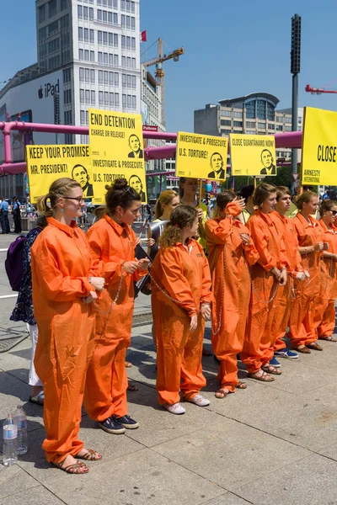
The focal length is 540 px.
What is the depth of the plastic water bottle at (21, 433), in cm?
385.7
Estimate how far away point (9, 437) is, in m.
3.553
